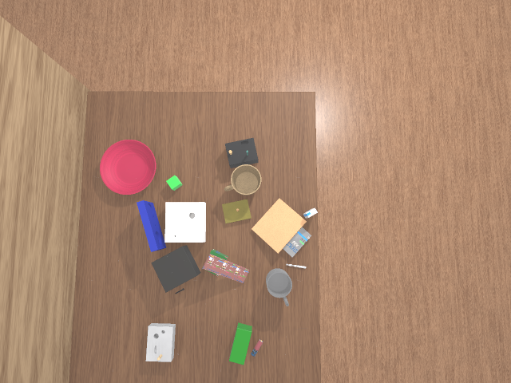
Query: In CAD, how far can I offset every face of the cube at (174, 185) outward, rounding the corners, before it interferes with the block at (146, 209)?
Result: 0.08 meters
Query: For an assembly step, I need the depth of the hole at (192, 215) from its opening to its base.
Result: 0.03 meters
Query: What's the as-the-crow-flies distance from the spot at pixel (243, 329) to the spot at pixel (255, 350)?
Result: 0.09 meters
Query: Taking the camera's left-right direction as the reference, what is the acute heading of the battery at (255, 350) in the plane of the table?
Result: 58°
